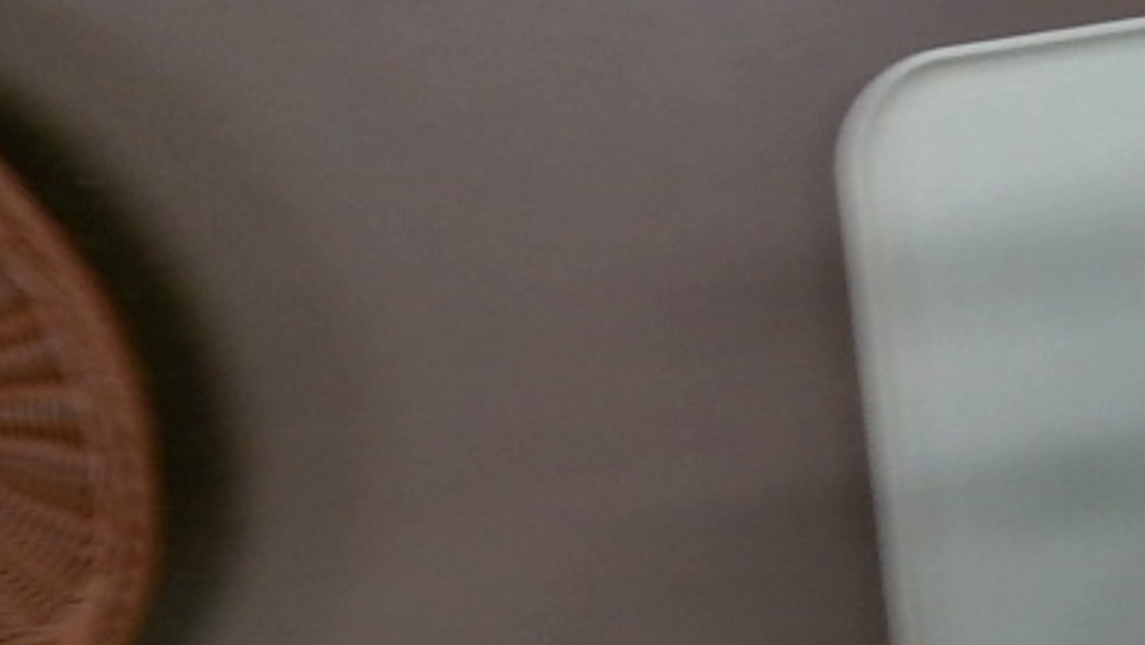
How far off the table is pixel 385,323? Relative to the table, the height of pixel 385,323 is 0 mm.
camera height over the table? The lens's height over the table is 386 mm.
